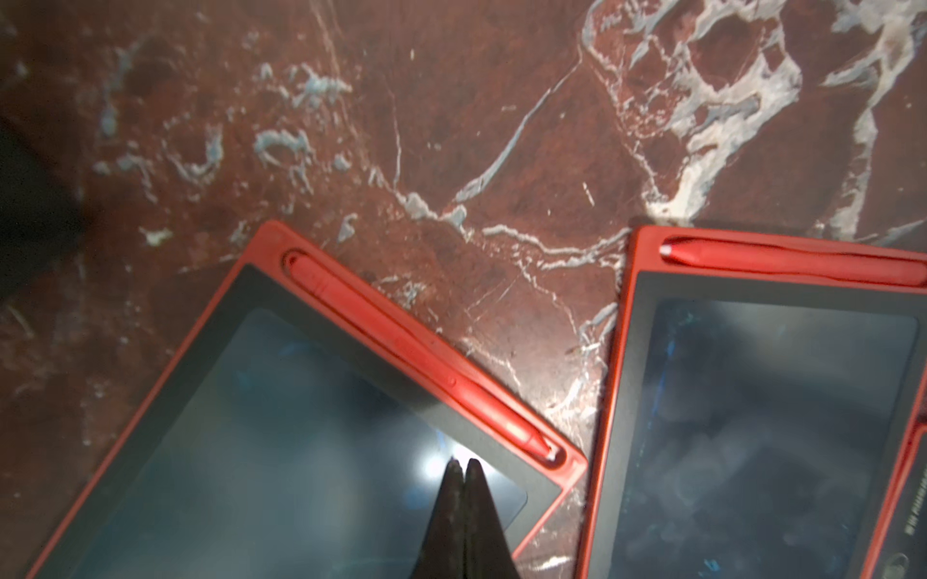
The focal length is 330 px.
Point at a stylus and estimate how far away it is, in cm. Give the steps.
Position in the image: (316, 280)
Edges: (288, 258), (552, 458)
Size in the image = √((552 - 288)² + (458 - 258)²) = 331 px
Physical size ≈ 11.8 cm
Distance from the camera = focal length · physical size / size in the image = 330 · 11.8 / 331 = 11.8 cm
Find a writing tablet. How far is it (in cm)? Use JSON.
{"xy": [272, 469], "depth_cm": 11.6}
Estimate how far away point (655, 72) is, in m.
0.111
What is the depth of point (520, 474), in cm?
12.6
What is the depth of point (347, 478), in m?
0.119
